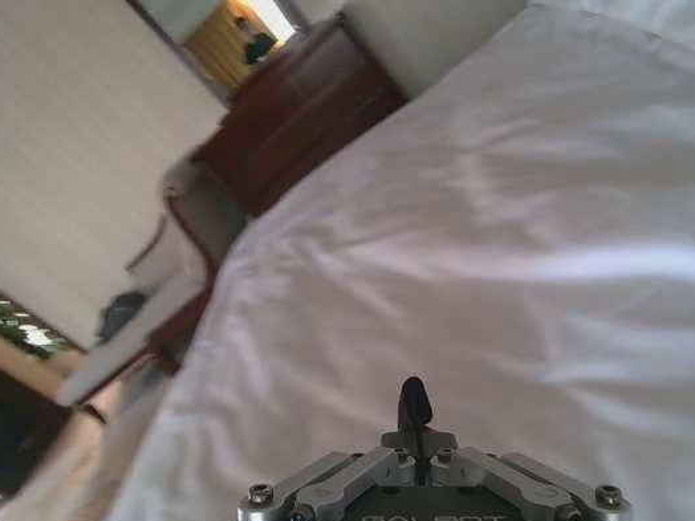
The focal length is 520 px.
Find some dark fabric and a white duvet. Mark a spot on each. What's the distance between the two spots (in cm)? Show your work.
Dark fabric: pixel (124, 308), depth ≈ 362.8 cm
White duvet: pixel (574, 239), depth ≈ 48.5 cm
Gap in the image plane ≈ 204.6 cm
Depth gap = 362.8 - 48.5 = 314.3 cm
Distance = √(gap in the image plane² + depth gap²) = √(204.6² + 314.3²) = 375.0 cm
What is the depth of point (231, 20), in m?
2.900
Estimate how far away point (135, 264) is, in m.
3.667
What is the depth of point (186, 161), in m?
2.898
